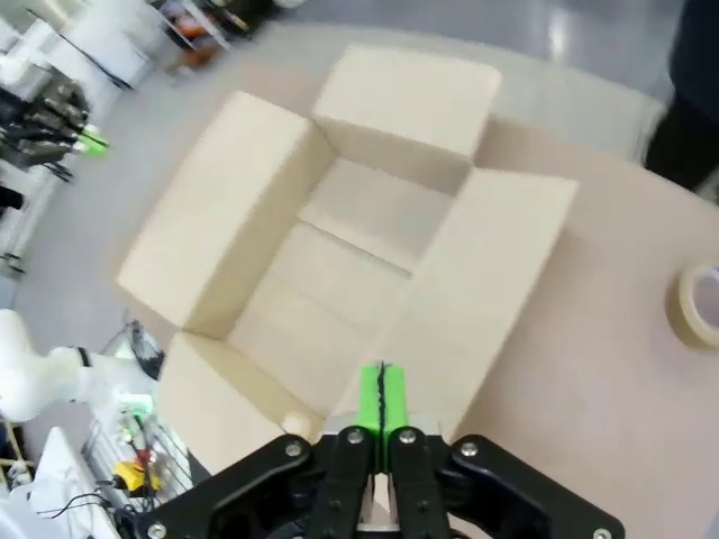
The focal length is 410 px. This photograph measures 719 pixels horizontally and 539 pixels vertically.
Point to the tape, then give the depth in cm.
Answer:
(698, 304), 34.5 cm

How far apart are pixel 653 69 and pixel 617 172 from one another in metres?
1.575

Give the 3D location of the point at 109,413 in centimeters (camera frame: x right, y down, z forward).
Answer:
(-53.8, 29.1, 71.2)

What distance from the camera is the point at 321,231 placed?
0.586m

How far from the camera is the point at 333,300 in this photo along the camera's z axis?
544mm

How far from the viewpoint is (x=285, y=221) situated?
23.37 inches

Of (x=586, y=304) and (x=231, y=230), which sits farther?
(x=231, y=230)

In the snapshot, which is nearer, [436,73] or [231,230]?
[436,73]

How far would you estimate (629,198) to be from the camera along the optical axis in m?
0.432

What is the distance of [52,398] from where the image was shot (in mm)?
539

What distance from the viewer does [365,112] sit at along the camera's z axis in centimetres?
48.8

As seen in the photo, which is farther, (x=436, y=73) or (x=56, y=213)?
(x=56, y=213)

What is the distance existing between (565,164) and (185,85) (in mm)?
2954

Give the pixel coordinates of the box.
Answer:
(337, 258)

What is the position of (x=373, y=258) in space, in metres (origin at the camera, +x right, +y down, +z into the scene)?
(0.019, -0.027, 0.541)

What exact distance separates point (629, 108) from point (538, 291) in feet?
4.834

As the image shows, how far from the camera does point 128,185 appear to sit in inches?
95.14

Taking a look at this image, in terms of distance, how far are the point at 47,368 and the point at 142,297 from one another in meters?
0.280

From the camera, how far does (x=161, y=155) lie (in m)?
2.374
